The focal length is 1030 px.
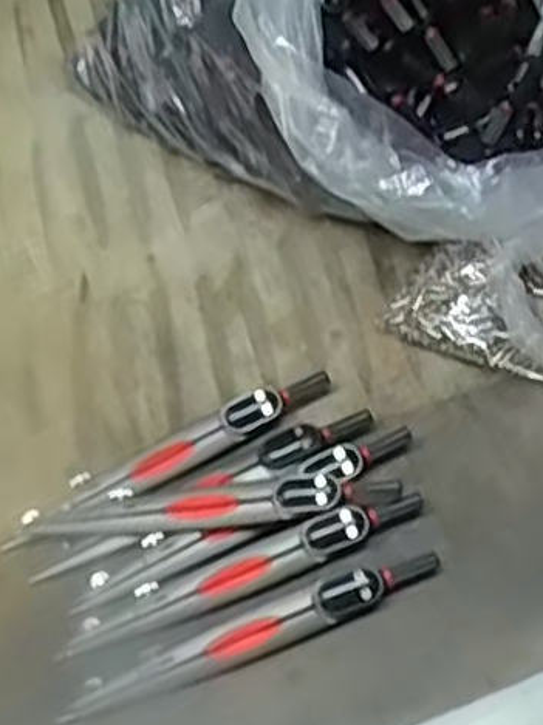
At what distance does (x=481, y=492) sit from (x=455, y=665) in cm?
6.7

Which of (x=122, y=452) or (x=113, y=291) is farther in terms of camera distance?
(x=113, y=291)

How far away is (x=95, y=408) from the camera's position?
16.41 inches

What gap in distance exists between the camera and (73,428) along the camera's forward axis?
1.351 ft

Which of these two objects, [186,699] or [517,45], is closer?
[186,699]

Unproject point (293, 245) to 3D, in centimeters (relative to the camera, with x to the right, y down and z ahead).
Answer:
(1.0, -5.0, 45.6)

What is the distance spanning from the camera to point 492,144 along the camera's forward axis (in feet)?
1.481

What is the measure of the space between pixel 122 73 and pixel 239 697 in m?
0.292

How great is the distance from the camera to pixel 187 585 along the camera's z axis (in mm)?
350

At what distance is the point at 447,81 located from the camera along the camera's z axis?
462mm

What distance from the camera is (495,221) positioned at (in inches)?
15.36

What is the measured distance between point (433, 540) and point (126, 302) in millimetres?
174

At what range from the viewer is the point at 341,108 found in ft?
1.266

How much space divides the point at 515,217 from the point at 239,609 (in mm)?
180

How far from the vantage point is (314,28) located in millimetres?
400

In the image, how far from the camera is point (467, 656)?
0.327m

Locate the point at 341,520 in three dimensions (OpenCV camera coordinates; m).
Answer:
(0.024, 0.054, 0.351)

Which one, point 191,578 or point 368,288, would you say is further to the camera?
point 368,288

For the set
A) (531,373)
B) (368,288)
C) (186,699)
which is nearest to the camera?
(186,699)

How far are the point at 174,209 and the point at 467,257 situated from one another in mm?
144

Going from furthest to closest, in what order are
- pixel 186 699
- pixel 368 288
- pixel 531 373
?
pixel 368 288, pixel 531 373, pixel 186 699

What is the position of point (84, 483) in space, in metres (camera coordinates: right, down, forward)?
(-0.068, 0.045, 0.384)

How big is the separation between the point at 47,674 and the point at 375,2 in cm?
30.8
